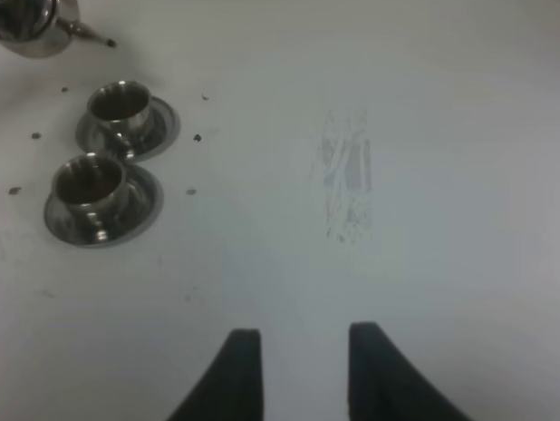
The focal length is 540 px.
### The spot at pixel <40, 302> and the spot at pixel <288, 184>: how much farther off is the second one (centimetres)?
6.8

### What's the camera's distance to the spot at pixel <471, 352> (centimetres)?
37.9

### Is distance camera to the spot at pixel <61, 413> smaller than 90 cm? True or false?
True.

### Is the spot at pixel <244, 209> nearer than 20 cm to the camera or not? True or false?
False.

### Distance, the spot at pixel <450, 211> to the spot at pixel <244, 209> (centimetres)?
17.4

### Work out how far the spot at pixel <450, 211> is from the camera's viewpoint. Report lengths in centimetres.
46.0

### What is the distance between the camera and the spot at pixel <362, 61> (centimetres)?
60.0

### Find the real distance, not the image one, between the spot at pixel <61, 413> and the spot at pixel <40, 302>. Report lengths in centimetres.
9.3

